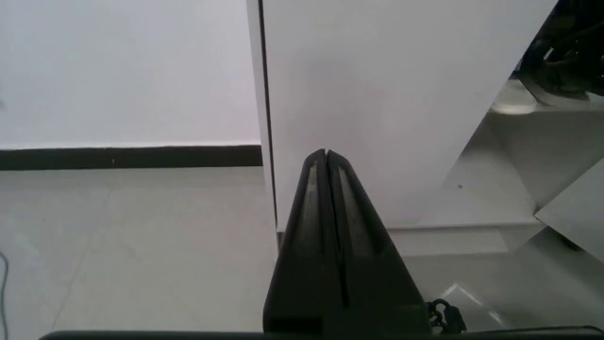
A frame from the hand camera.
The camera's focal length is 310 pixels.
> Depth to the surface at [559, 169], please. Use mm. Roughly is fine. Answer in JSON.
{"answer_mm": 481}
> the camera and the surface at [468, 127] more than 200 mm apart? Answer in JSON.
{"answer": true}
> Is the surface at [377, 78] nearer to the point the photo was taken from than the surface at [556, 224]? Answer in JSON.
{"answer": true}
> What distance separates the surface at [194, 70] from the camera, in mm? Roughly is fine. Answer in JSON.
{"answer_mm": 543}
> Is it the case that the surface at [110, 37] is closer to the camera than the surface at [41, 213]? Answer in JSON.
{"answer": true}
